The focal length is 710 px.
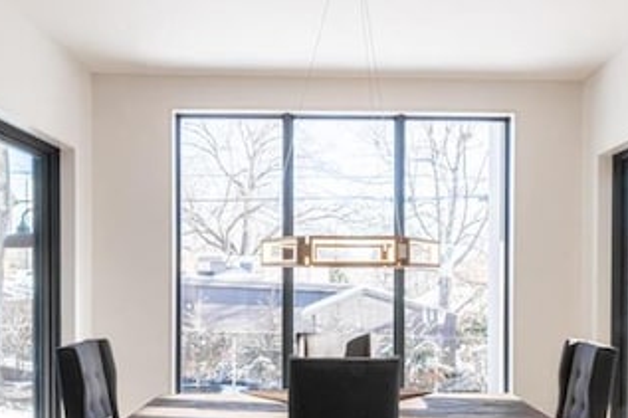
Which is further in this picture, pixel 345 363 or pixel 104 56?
pixel 104 56

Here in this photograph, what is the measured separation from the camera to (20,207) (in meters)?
4.62

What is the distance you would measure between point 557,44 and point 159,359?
3372mm

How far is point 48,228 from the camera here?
16.0ft

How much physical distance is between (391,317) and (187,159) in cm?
191

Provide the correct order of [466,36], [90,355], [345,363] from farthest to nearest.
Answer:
1. [466,36]
2. [90,355]
3. [345,363]

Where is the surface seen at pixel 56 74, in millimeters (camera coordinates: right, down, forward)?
(-1584, -814, 4626)

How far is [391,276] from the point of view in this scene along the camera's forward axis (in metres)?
5.20

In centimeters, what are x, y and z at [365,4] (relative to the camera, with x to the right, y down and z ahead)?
(27, -105, 384)

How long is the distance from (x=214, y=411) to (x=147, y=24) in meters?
2.22

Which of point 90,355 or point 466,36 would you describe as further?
point 466,36

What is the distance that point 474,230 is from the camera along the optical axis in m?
5.29

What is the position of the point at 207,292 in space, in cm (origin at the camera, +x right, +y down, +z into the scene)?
(-79, 62, 528)

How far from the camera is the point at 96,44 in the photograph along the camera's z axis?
15.2ft

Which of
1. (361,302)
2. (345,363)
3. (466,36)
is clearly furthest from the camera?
(361,302)

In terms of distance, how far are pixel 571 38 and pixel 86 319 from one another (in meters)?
3.67

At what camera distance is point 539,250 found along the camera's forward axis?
16.6 feet

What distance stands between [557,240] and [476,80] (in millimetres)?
1285

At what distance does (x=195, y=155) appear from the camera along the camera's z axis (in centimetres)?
539

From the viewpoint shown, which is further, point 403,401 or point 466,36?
point 466,36

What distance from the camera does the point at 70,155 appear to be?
16.3 ft

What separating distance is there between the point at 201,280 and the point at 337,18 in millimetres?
2222

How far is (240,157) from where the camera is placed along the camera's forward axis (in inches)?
211
